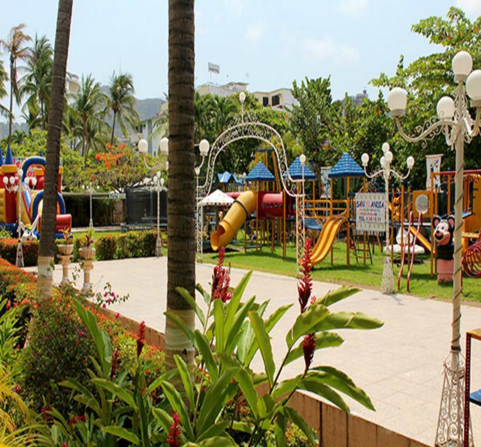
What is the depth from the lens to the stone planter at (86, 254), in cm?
866.4
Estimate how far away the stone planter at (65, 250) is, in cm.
925.0
